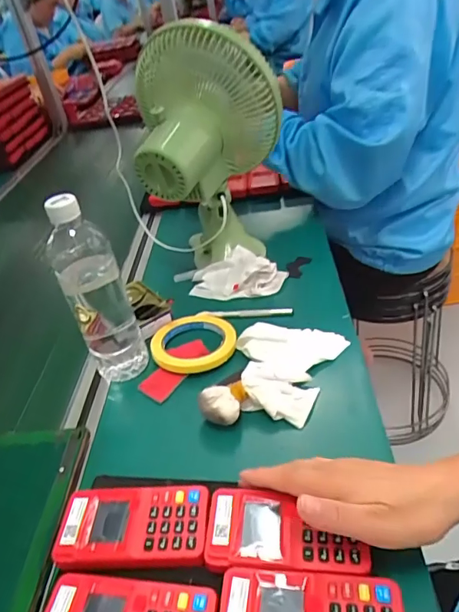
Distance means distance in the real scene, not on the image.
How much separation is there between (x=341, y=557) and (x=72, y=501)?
0.729 feet

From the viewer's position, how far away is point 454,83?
798 mm

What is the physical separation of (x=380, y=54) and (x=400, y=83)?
0.180 ft

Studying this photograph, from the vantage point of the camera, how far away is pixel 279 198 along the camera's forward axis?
2.853 ft

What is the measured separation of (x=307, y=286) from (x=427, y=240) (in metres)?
0.384

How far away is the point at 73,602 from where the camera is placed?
32.9 centimetres

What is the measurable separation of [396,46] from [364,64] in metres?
0.052

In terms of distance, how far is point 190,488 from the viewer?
394 mm

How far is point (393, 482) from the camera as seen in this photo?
1.060 feet

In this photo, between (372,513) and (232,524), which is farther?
(232,524)

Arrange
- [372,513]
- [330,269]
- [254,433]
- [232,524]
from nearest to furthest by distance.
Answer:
[372,513] → [232,524] → [254,433] → [330,269]

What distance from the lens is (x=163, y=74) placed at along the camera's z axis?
1.911ft

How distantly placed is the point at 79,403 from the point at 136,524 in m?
0.214

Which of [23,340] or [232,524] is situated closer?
[232,524]

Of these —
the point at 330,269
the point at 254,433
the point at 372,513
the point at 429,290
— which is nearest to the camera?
the point at 372,513

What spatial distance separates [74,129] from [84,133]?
1.34 inches

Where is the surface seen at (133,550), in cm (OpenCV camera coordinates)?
(-7.4, 18.8, 35.5)

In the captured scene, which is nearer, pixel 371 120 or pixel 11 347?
pixel 371 120

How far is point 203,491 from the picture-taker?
389 mm

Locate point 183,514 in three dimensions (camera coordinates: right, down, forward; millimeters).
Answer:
(-38, 170, 377)

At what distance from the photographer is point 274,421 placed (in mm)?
466

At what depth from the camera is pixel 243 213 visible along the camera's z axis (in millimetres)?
850

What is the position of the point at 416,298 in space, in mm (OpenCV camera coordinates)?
(404, -16, 994)
